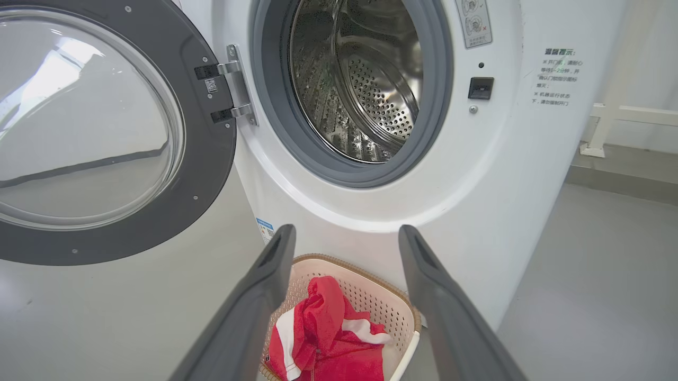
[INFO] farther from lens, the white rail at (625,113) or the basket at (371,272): the white rail
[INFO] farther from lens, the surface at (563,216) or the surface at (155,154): the surface at (563,216)
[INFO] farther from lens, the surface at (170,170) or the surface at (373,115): the surface at (373,115)
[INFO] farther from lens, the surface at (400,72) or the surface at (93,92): the surface at (400,72)
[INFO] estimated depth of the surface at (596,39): 8in
